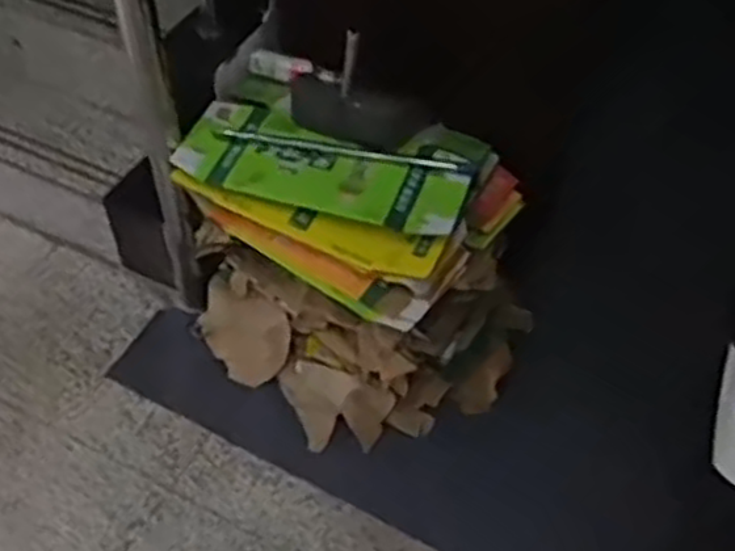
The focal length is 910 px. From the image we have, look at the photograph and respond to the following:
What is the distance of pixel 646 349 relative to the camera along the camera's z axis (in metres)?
2.066

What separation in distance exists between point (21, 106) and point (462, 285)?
1.180m

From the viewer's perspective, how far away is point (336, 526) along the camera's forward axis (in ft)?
5.542

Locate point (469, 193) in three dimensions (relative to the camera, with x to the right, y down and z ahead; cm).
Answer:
(18.6, -15.0, 167.0)

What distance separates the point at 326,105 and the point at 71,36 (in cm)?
71.1

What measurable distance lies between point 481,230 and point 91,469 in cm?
87.3

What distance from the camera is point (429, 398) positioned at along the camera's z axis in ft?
6.026

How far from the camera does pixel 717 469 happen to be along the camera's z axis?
1.167 meters

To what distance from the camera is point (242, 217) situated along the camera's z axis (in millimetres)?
1628

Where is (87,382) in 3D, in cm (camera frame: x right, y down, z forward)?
(-58.0, 22.1, 187.6)

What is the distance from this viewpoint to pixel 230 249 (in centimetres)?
178.5

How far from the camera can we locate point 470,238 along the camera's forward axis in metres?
1.684

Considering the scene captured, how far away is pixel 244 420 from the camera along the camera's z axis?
1.812 m

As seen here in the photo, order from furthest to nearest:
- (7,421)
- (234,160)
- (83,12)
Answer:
(83,12), (7,421), (234,160)

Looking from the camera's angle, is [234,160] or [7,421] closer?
[234,160]

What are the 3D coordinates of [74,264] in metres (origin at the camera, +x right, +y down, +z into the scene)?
(-0.673, -0.026, 2.077)

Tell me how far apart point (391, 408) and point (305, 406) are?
0.573ft

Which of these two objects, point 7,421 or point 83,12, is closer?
point 7,421

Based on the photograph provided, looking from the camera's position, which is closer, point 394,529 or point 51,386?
point 394,529

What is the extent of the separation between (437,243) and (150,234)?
0.656 meters

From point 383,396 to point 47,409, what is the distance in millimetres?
677

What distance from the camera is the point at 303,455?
1.781 meters

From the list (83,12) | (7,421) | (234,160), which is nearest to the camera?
(234,160)
